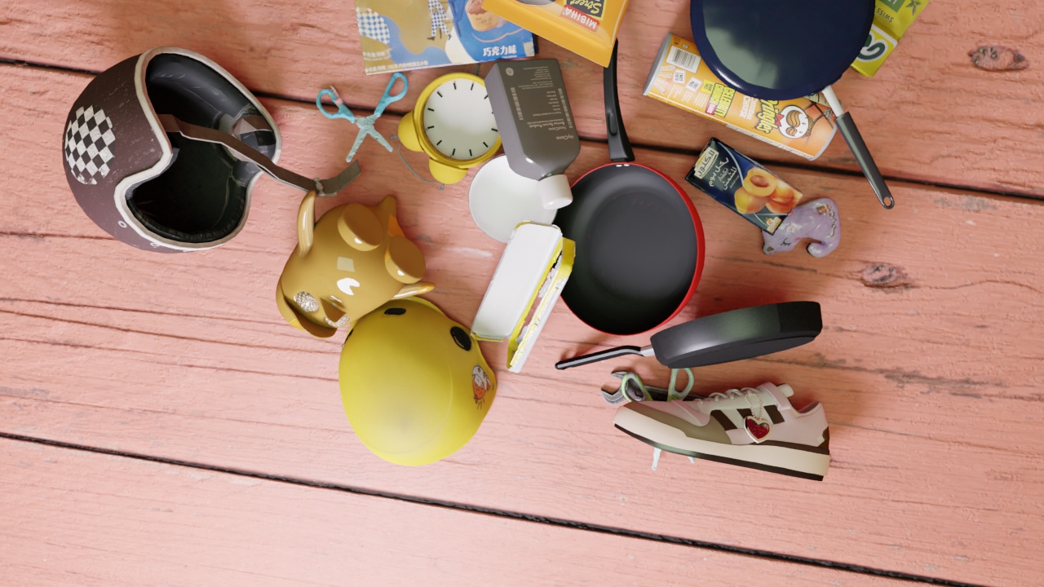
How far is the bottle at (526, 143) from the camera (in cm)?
87.9
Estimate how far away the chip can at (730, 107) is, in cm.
87.7
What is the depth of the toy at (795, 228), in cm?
94.1
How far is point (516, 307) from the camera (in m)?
0.913
